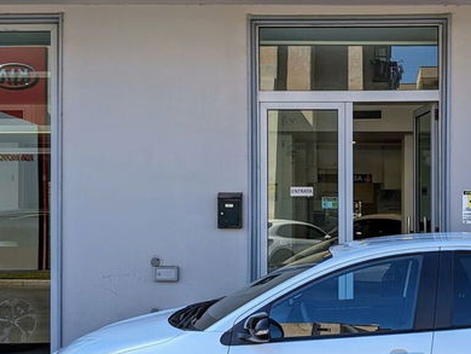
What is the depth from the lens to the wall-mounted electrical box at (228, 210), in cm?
782.8
